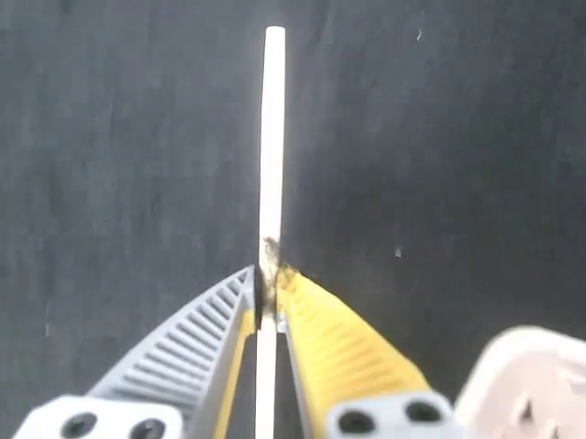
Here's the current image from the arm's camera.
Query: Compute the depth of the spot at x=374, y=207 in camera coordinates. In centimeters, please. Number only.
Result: 15.9
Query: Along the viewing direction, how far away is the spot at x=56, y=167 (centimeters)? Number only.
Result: 14.9
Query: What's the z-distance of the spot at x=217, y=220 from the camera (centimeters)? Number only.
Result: 15.7
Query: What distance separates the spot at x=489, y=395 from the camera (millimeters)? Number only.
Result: 178
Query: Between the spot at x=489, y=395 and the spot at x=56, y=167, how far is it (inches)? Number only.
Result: 7.6
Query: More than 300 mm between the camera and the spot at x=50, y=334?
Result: No
